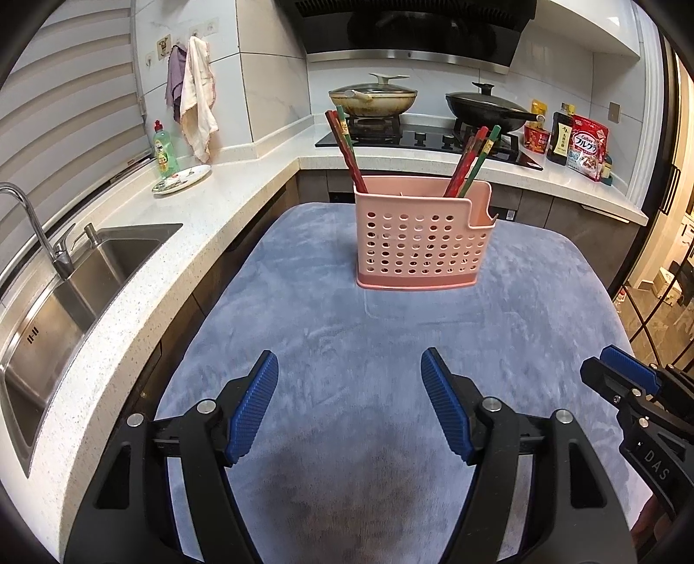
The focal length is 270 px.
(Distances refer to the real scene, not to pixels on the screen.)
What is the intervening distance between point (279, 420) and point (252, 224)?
40.4cm

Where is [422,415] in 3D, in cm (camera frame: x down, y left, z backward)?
(13.8, -7.6, -24.3)

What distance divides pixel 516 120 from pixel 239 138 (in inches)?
35.26

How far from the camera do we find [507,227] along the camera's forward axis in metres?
0.498

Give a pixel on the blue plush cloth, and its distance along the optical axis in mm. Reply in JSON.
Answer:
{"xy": [347, 329], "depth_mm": 329}

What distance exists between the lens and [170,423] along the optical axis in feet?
0.217

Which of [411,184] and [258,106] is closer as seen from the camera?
[411,184]

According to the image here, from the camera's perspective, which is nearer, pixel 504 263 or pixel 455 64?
pixel 504 263

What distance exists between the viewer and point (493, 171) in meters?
0.612

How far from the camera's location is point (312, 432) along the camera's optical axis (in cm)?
23.5

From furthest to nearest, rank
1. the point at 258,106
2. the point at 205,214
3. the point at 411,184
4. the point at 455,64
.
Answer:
the point at 455,64
the point at 258,106
the point at 205,214
the point at 411,184

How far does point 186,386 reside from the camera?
0.870ft

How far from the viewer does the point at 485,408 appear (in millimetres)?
69

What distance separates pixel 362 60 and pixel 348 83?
13.5 cm

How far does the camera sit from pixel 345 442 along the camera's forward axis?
0.227 m

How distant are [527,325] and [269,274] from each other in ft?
1.304

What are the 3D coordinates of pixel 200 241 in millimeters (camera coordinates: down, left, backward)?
(-69, 247, -396)

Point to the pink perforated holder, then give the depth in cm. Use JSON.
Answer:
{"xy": [423, 242], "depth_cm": 32.1}

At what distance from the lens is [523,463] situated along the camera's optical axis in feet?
0.606
